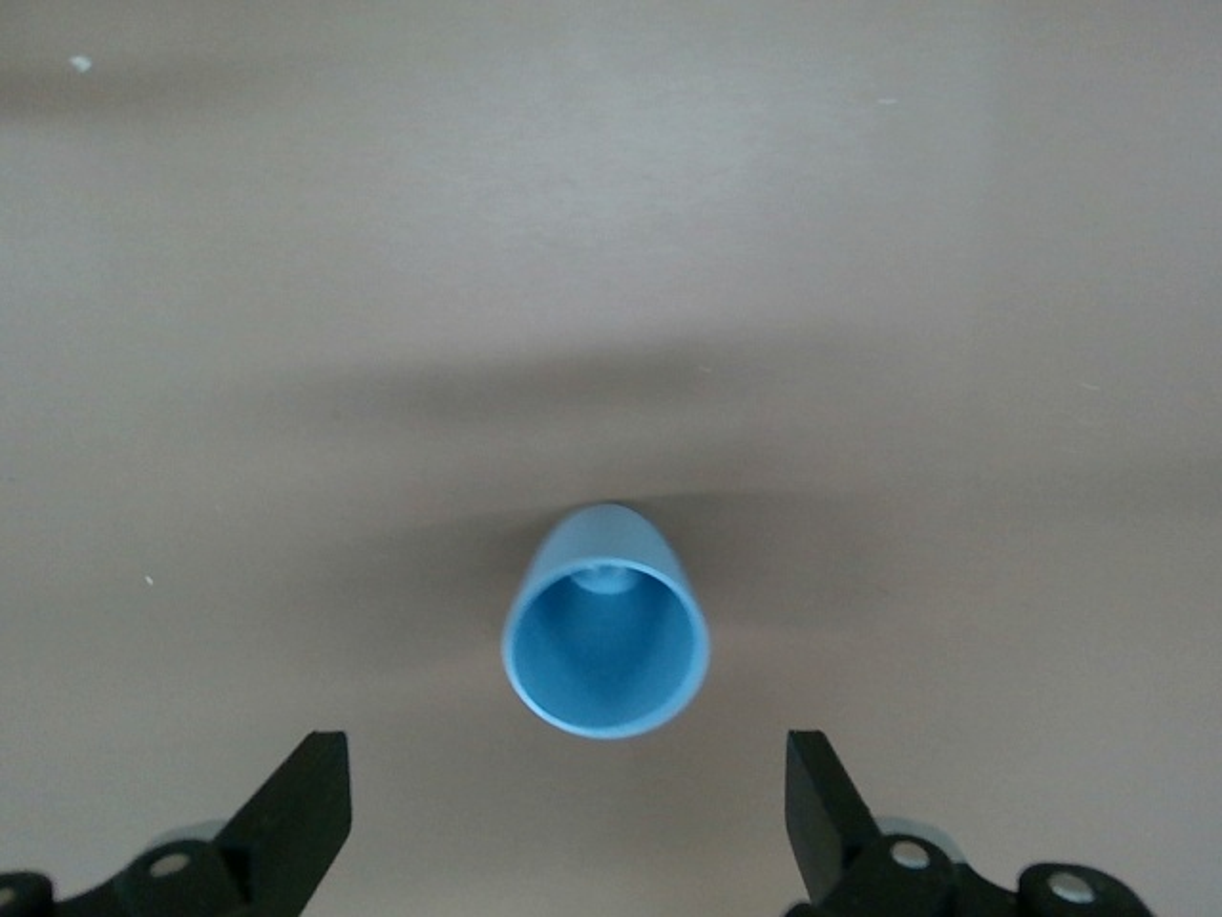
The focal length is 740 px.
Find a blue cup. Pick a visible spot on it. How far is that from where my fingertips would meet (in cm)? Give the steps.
Where the fingertips would meet: pixel (570, 746), depth ≈ 16.4 cm
Blue cup: pixel (604, 650), depth ≈ 35.6 cm
Forward = object depth - fingertip depth = 35.6 - 16.4 = 19.2 cm
Right of the fingertips ≈ 0.4 cm
Down from the fingertips ≈ 2.6 cm
Distance = √(forward² + right² + down²) = √(19.2² + 0.4² + 2.6²) = 19.4 cm
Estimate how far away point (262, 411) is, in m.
0.355
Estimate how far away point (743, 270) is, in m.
0.338
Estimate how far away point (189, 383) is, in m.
0.349
